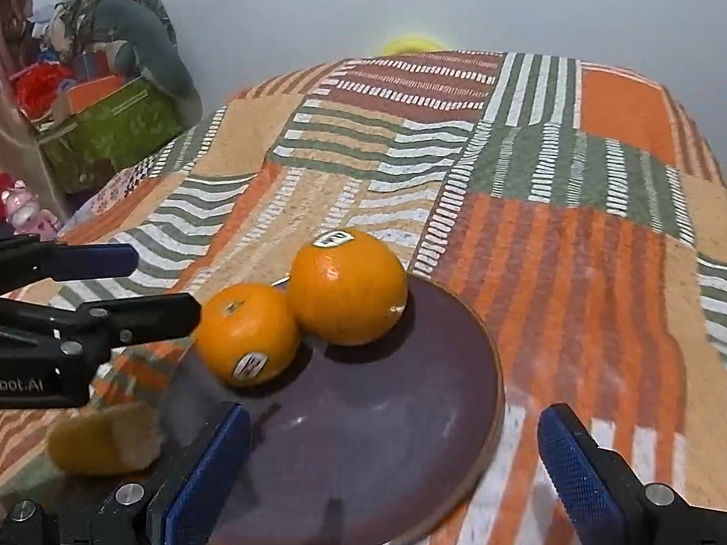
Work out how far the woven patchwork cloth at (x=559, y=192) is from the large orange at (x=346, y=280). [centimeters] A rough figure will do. Around 20 centimeters.
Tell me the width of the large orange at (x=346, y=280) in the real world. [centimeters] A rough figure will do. About 6 centimeters, judging by the image.
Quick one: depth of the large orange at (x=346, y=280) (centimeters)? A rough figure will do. Estimated at 21 centimeters.
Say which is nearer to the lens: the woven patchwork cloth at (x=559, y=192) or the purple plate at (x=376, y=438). Pretty sure it's the purple plate.
